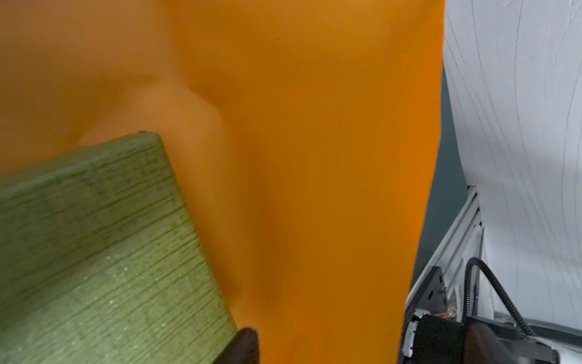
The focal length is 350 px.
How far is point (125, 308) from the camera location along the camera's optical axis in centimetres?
13.3

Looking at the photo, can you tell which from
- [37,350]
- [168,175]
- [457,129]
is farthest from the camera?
[457,129]

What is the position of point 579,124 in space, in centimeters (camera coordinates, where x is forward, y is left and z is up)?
(41.7, -40.8, 7.4)

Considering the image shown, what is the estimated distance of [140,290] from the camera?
0.136 metres

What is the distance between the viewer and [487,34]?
450mm

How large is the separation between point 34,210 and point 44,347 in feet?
0.121

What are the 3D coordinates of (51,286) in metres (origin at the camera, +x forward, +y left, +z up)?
(0.120, 0.067, -0.027)

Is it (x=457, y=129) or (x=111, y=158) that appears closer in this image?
(x=111, y=158)

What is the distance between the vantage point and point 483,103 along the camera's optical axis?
0.494 meters

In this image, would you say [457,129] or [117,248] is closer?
[117,248]

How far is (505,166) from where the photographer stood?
20.23 inches

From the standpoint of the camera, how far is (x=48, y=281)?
0.120m

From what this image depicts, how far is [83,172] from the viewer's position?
124 mm

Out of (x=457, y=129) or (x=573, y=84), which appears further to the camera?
(x=457, y=129)

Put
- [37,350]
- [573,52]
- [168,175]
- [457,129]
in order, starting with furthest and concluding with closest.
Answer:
[457,129] > [573,52] > [168,175] > [37,350]

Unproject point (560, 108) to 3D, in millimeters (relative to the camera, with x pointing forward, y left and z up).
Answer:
(423, -384, 97)

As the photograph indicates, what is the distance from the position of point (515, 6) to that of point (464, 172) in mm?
261

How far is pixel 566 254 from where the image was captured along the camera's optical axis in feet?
1.685

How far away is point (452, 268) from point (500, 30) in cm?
33.4

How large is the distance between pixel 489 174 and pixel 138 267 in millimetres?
560

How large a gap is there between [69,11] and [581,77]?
1.759 feet

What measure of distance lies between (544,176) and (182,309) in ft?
1.811

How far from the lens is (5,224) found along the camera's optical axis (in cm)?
11.3
